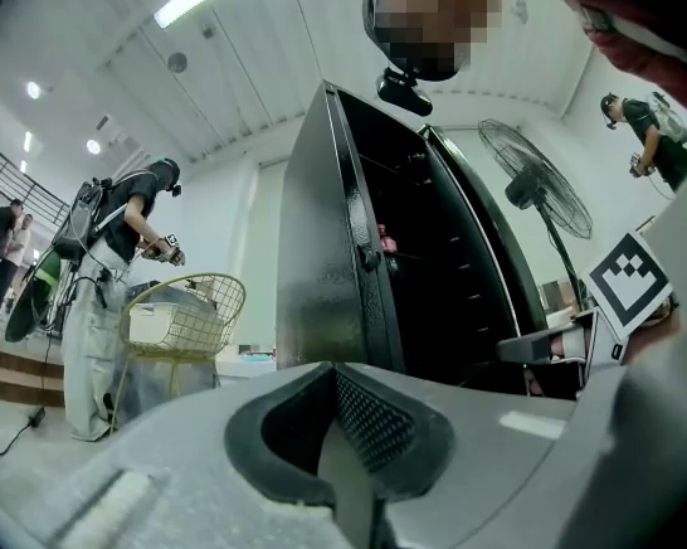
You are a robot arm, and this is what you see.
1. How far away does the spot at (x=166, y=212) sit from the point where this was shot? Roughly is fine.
183 centimetres
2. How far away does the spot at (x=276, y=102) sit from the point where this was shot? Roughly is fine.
155 centimetres
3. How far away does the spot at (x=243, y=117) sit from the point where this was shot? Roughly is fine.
162 centimetres
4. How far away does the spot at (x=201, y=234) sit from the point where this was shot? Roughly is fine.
152 centimetres
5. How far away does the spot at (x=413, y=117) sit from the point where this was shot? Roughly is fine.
169 centimetres
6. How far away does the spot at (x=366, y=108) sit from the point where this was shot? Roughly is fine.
40 centimetres
